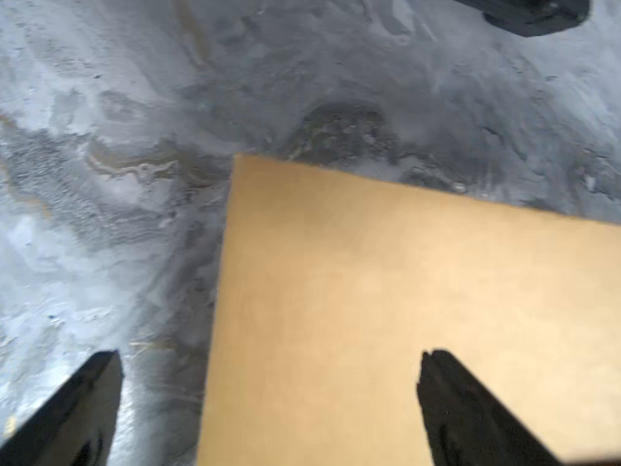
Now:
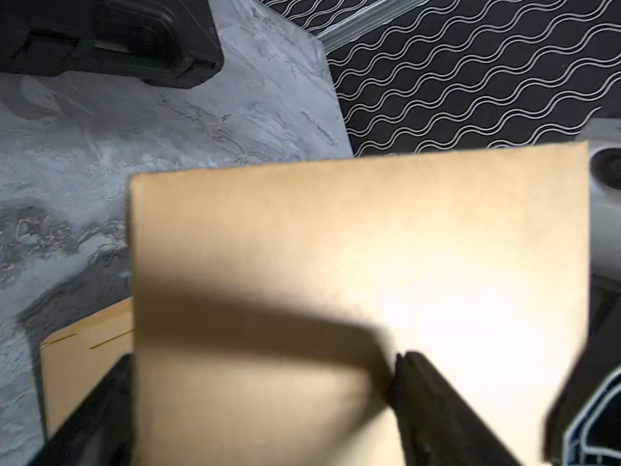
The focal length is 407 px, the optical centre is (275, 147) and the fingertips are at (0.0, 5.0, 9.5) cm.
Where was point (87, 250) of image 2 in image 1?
[403, 166]
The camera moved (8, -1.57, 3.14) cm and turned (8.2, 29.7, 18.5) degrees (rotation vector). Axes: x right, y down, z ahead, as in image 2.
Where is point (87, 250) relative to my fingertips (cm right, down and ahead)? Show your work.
Same point in image 1: (403, 166)
Lens distortion: small
Without the rotation = (403, 166) rotated by (-8.2, -29.7, -18.5) degrees = (199, 217)
Parallax in x = 199 − 87 = 112 px
Pixels from centre = 199 − 275 = -76 px
Depth = (focal length × move right − pixels from centre × move ahead) / parallax = (407 × 8 − (-76) × 3.14) / 112 = (3256 − (-238.64)) / 112 = 3494.64 / 112 = 31.2 cm
Right of the camera ≈ -14.5 cm
Down from the camera ≈ 7.4 cm
Offset = (right, down, depth) − fingertips = (-14.5, 7.4, 31.2) − (0.0, 5.0, 9.5) = (-14.5, 2.4, 21.7) cm
If I closed now, would that point be between the fingertips? no
